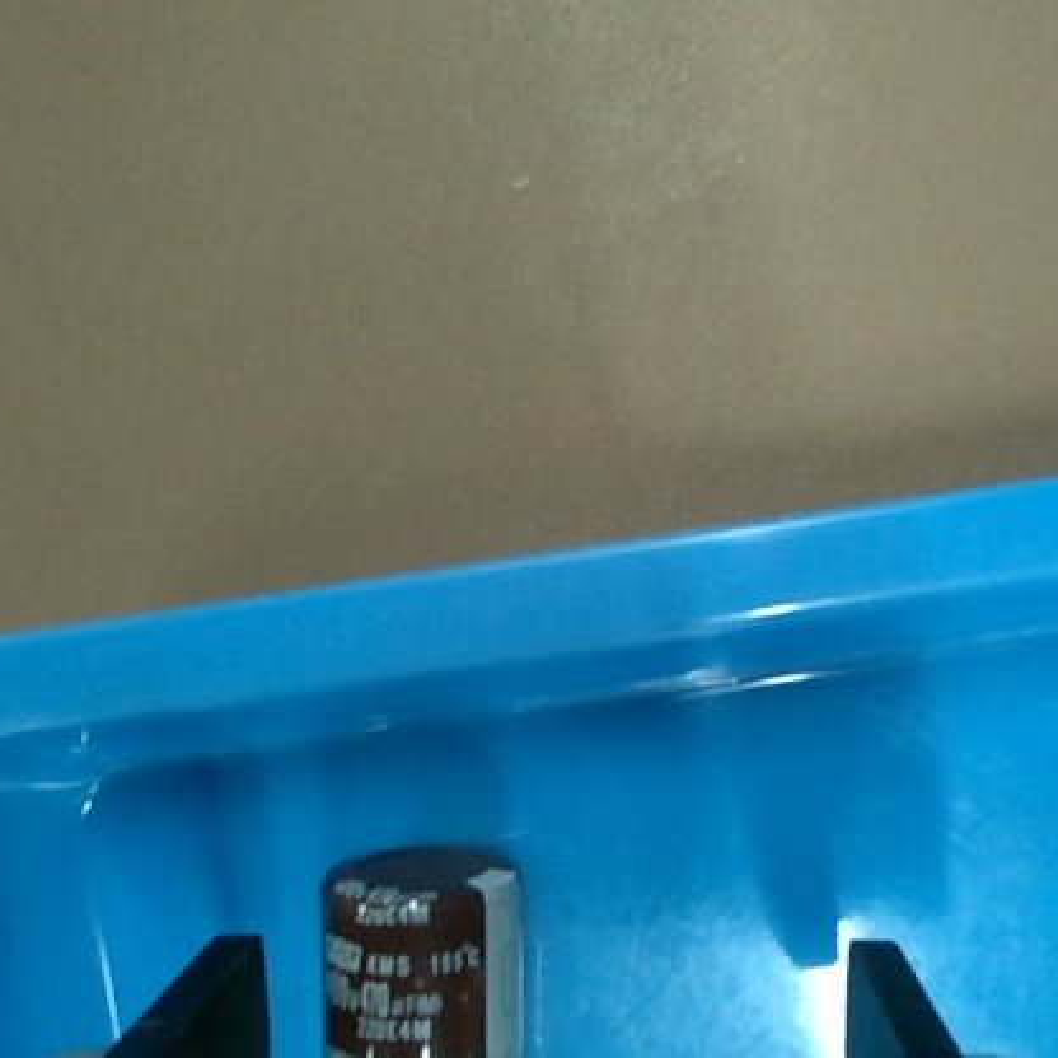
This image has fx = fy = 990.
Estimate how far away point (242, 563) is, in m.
0.165
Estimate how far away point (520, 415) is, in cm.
16.3
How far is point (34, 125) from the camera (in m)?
0.162
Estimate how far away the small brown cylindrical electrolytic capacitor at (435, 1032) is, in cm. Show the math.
Real size: about 2.8 cm
Edges: (326, 1032), (520, 1032)
Size in pixels = 520 - 326 = 194 px
Distance from the camera = focal length * real size / size in pixels = 990 * 2.8 / 194 = 14.3 cm
